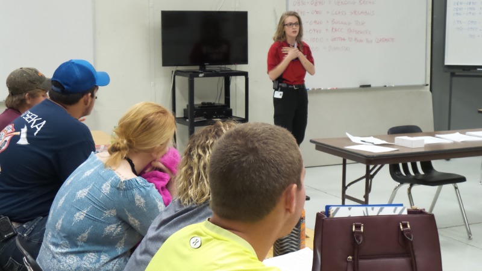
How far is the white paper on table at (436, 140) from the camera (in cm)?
421.9
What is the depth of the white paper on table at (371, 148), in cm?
391.6
